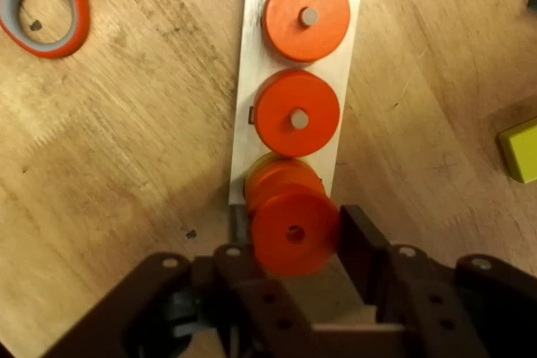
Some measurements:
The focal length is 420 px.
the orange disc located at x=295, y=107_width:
3.8 centimetres.
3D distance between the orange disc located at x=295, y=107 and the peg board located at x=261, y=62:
3.5 centimetres.
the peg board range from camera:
20.5 centimetres.
